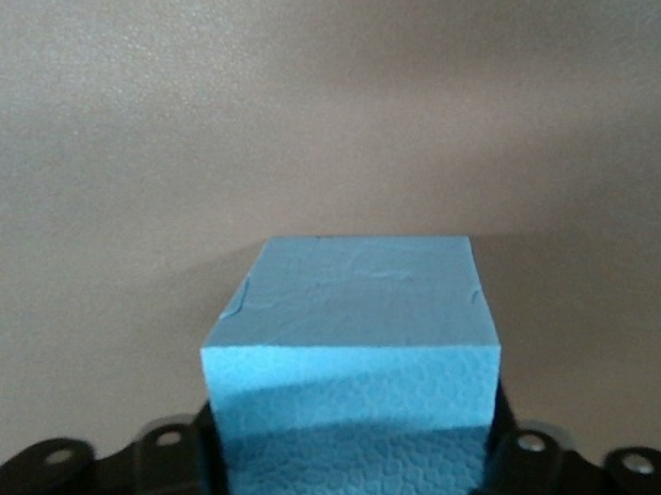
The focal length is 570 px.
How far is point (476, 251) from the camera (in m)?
0.167
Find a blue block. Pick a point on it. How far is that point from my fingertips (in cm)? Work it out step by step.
Where the fingertips would meet: pixel (365, 410), depth ≈ 16.4 cm
Blue block: pixel (353, 351), depth ≈ 11.5 cm
Ahead = object depth − fingertip depth = 11.5 − 16.4 = -4.9 cm
Right of the fingertips ≈ 0.1 cm
Down from the fingertips ≈ -3.1 cm
Distance = √(ahead² + right² + down²) = √((-4.9)² + 0.1² + (-3.1)²) = 5.8 cm
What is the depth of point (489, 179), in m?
0.161
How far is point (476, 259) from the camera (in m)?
0.167
